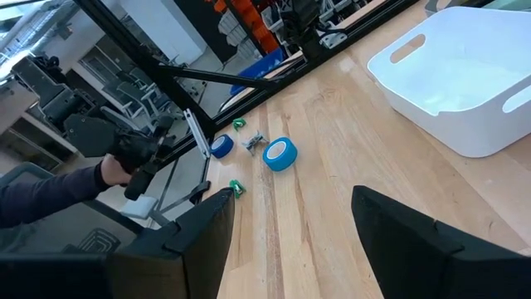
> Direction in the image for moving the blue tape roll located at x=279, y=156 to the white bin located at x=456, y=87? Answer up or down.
Up.
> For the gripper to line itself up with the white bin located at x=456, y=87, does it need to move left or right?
Right.
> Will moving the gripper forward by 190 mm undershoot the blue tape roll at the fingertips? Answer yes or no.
Yes.
